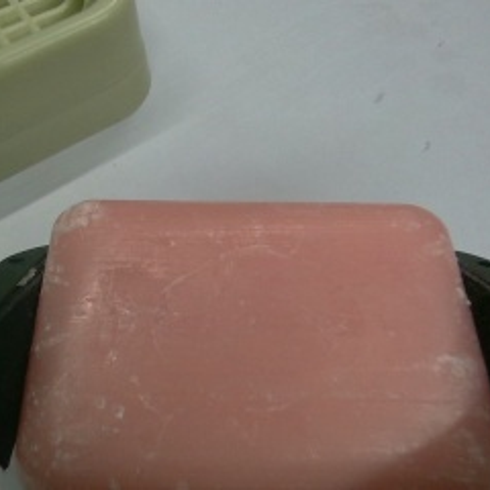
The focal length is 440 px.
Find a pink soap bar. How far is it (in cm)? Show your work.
Pixel: (256, 360)
Endpoints: (33, 346), (476, 346)
Size in the image = 476 - 33 = 443 px
Real size ≈ 6.9 cm
Distance = focal length · real size / size in the image = 440 · 6.9 / 443 = 6.9 cm
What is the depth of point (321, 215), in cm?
7.5
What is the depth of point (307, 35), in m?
0.16
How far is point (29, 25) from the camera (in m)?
0.13
